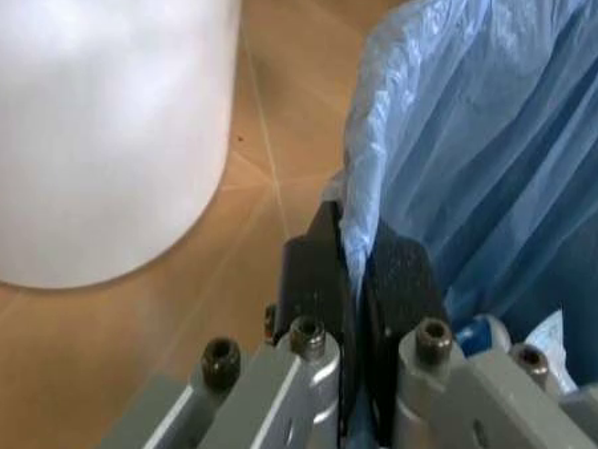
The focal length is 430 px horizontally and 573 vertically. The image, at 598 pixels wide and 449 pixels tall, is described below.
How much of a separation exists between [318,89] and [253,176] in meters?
0.164

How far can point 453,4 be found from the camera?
13.7 cm

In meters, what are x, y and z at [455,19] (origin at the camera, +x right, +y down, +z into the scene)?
(0.052, -0.051, 0.140)

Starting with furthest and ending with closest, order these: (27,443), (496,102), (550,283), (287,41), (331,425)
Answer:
(287,41) > (27,443) > (550,283) > (496,102) > (331,425)

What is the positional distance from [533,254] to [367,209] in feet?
0.571

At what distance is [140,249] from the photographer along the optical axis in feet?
1.436

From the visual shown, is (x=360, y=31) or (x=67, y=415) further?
(x=360, y=31)

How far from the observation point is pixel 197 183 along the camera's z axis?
454mm

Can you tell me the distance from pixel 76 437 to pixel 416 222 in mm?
343

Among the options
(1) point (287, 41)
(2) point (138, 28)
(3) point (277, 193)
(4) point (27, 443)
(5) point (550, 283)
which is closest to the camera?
(5) point (550, 283)

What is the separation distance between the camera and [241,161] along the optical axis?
55.5 centimetres

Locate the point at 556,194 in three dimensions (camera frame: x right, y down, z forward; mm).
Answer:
(129, -11, 210)

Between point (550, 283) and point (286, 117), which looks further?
point (286, 117)

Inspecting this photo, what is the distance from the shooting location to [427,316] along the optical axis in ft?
0.302

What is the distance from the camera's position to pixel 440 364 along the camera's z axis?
3.25 inches

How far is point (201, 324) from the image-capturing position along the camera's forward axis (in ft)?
1.482

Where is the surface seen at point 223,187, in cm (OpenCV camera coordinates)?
(-9.2, -3.4, 53.2)

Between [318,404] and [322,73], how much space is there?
1.985 ft

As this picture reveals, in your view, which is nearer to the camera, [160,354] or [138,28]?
[138,28]

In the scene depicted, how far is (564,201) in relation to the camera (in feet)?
0.703

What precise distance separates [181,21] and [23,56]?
0.336ft

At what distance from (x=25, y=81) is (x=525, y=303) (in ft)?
1.080

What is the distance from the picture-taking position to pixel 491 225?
0.744ft
